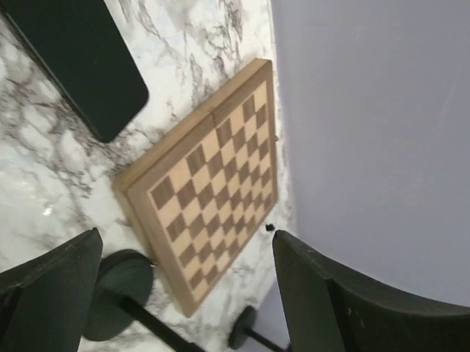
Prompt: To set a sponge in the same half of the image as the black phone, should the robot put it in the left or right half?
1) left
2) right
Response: 1

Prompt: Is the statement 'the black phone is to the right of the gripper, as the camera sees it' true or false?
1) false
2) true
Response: 1

